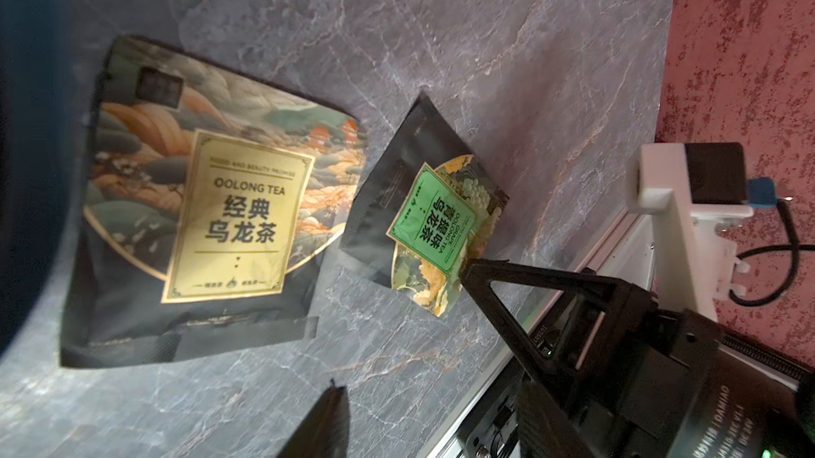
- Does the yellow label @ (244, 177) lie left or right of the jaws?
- left
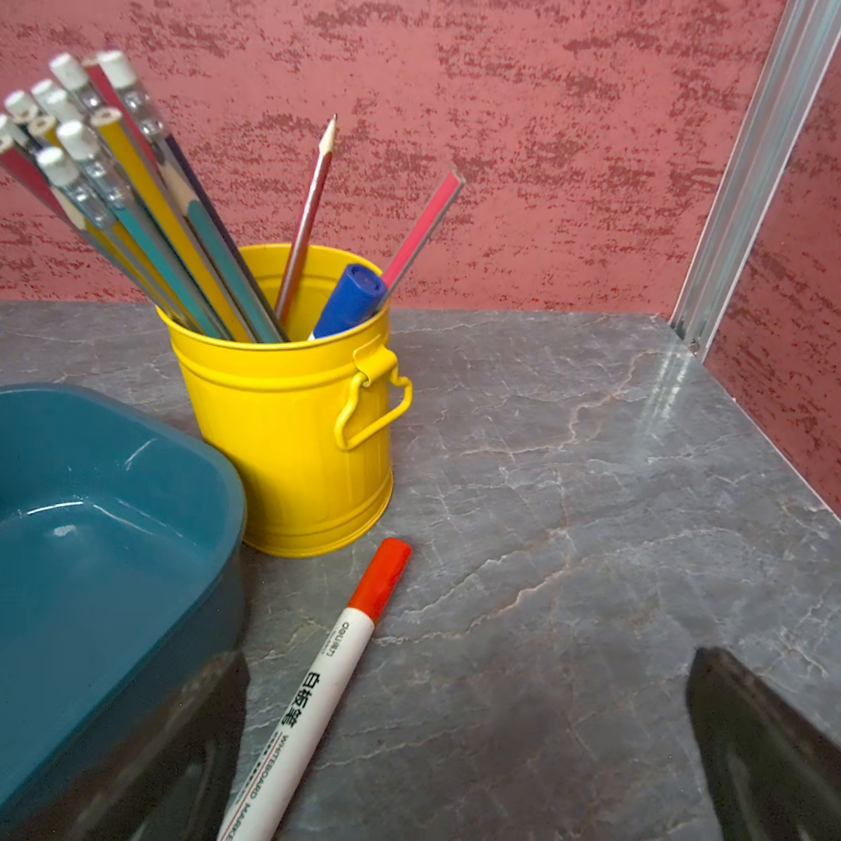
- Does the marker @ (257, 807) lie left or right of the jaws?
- left
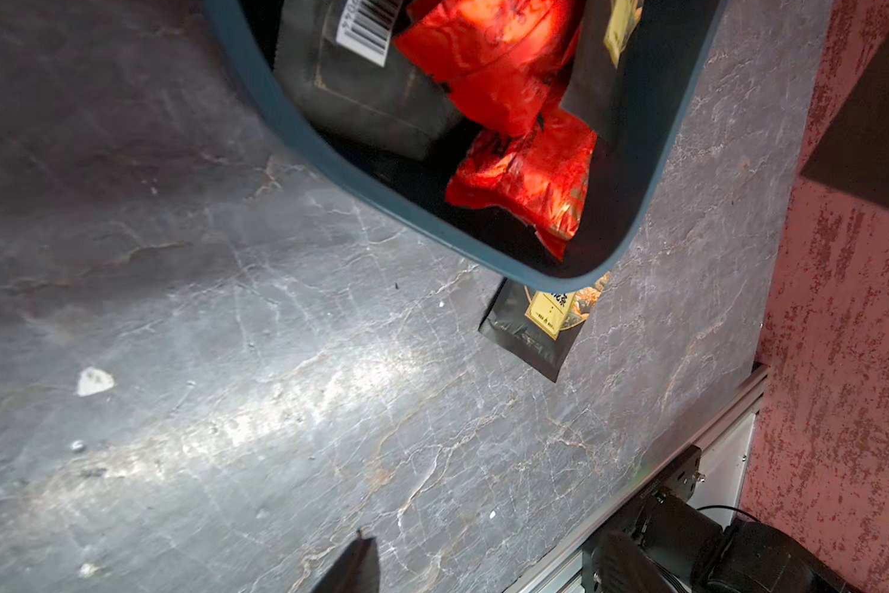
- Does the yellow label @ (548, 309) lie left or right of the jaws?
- right
